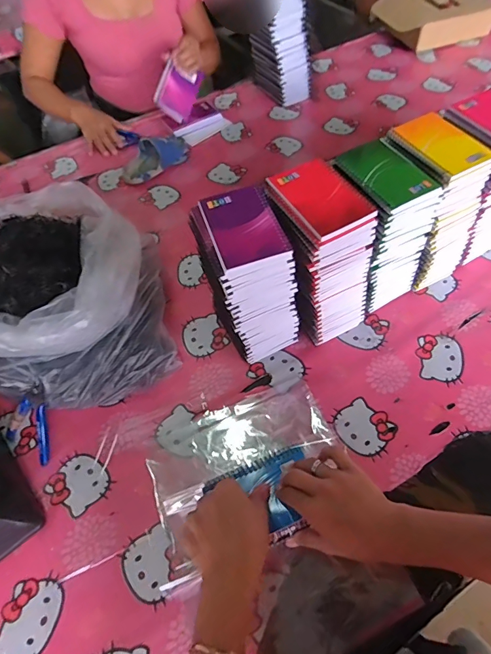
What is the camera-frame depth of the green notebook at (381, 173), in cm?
53.8
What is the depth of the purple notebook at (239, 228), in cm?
48.9
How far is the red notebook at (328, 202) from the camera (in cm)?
51.2
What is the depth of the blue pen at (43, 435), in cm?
56.8
